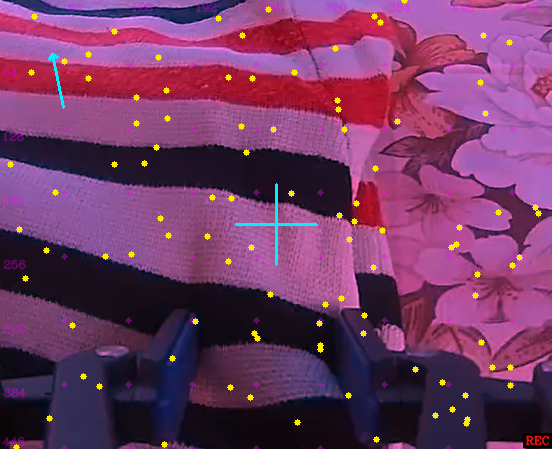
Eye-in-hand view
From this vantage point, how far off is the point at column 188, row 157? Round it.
19 centimetres.
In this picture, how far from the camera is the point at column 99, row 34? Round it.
24 centimetres.
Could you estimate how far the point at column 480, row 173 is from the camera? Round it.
24 centimetres.
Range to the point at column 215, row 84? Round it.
20 centimetres.
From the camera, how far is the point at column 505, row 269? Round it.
20 centimetres.
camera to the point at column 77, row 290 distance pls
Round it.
16 centimetres.
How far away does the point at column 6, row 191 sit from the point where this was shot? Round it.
17 centimetres.
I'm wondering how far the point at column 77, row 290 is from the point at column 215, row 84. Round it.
8 centimetres.
